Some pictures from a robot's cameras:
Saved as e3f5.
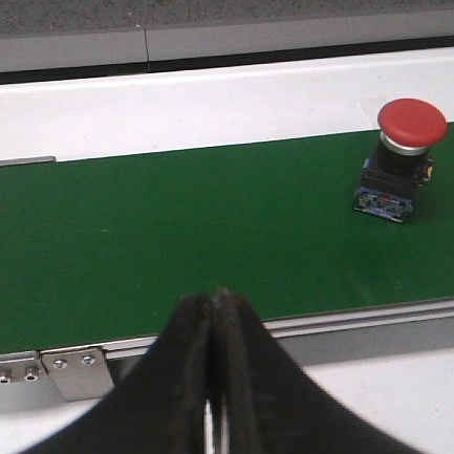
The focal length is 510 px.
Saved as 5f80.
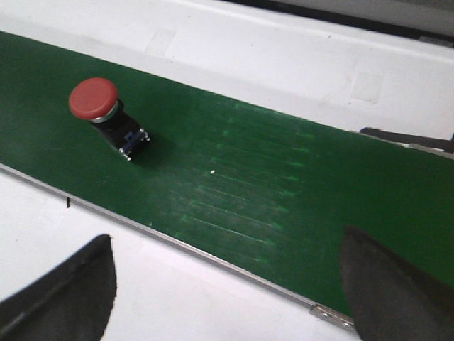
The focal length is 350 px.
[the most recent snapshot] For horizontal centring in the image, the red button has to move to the right.
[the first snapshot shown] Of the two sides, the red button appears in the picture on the right.
